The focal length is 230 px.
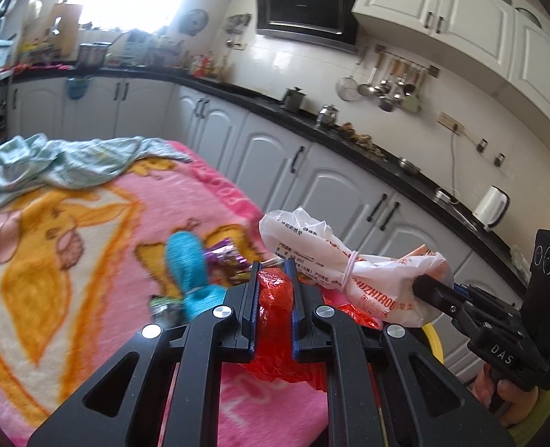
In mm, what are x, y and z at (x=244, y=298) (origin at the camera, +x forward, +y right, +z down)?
(91, -12, 31)

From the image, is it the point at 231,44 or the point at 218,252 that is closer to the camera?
the point at 218,252

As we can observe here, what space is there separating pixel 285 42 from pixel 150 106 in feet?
3.766

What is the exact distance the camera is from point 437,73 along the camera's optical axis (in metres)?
0.872

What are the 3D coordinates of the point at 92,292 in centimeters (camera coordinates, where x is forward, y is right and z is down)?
(20.6, -22.4, 8.9)

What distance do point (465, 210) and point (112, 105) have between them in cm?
227.7

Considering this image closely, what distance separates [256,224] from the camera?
0.472m

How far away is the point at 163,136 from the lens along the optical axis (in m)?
1.570

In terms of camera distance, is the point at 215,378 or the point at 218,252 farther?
the point at 218,252

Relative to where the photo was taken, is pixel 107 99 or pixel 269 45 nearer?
pixel 107 99

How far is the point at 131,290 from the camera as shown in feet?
0.788

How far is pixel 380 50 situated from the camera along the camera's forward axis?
1.023 m

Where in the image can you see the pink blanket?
(67, 275)

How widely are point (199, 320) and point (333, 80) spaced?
5.258ft

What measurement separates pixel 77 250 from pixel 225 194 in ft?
1.171

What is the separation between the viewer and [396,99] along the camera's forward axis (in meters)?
1.055

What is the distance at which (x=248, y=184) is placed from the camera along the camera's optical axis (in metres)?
1.168

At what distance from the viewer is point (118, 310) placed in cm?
21.0
